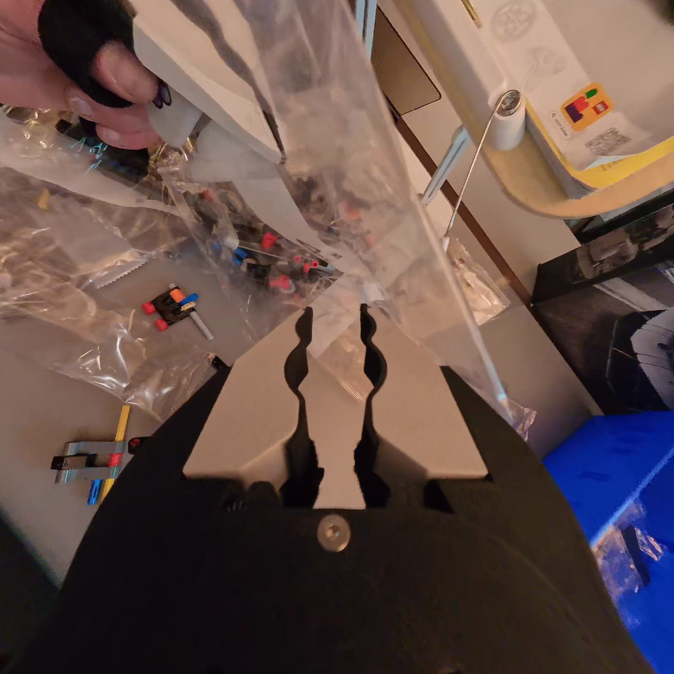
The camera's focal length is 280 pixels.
camera proximity the surface at x=380, y=479 vs the surface at x=292, y=80 ... The surface at x=292, y=80
distance from camera to the surface at x=79, y=40 ... 5 in
the surface at x=226, y=70 z-depth ... 5 in
range to the surface at x=558, y=252 ... 16 in
